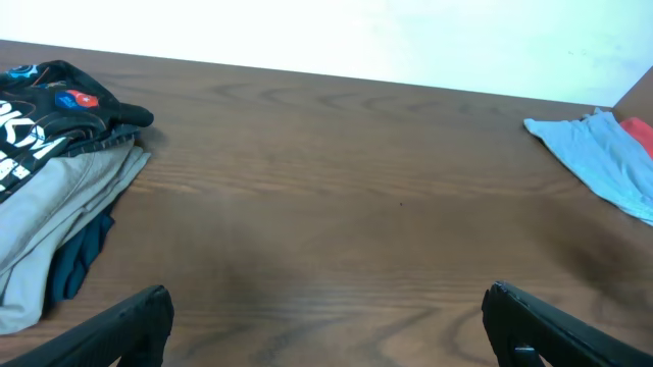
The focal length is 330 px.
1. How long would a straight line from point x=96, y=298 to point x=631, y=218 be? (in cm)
84.0cm
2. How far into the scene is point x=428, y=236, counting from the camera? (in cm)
47.7cm
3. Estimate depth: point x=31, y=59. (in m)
0.564m
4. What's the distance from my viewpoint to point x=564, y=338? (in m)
0.064m
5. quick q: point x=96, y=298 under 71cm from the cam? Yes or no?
yes
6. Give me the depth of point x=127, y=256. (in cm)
36.6cm
